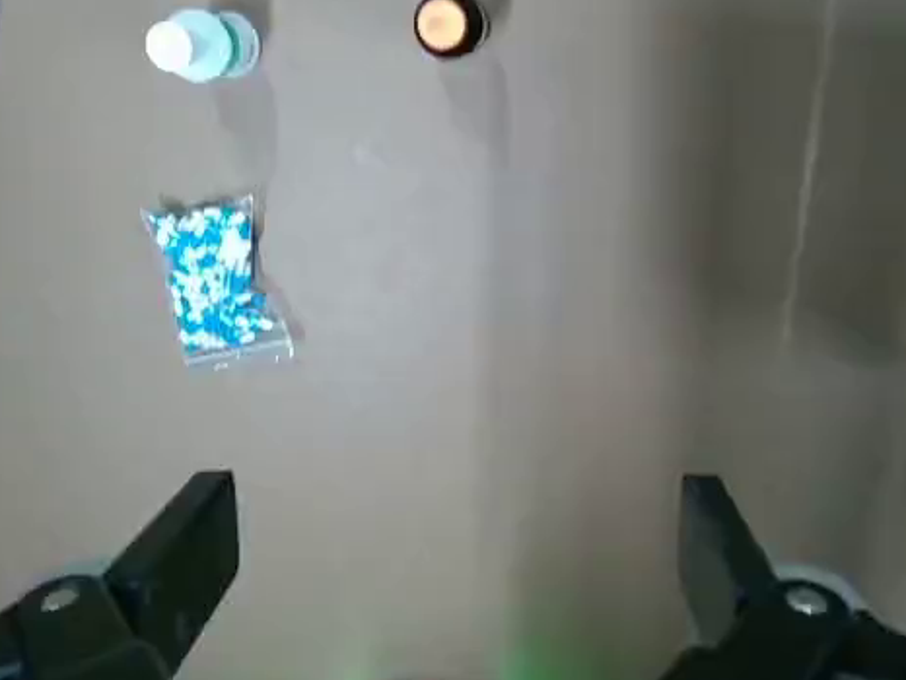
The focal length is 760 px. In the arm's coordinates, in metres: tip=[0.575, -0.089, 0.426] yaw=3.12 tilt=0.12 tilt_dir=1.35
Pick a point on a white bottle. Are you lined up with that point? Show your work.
White bottle: at (199, 45)
Where the gripper would land: (514, 174)
Error right in the picture: about -0.195 m
Error up in the picture: about 0.095 m
Picture right, in the arm's axes = (cos(yaw), sin(yaw)) = (cos(3.12), sin(3.12)) = (-1.000, 0.022)
Picture up, in the arm's axes = (-sin(yaw), cos(yaw)) = (-0.022, -1.000)
Move = error right * picture right + error up * picture up = -0.195 * (-1.000, 0.022) + 0.095 * (-0.022, -1.000) = (0.193, -0.099) m
Target = tip + move = (0.575, -0.089) + (0.193, -0.099) = (0.768, -0.188) m
Length of the move = sqrt(0.193^2 + (-0.099)^2) = 0.217 m
Lined up (within 0.02 m)? 0.217 >= 0.02, so no
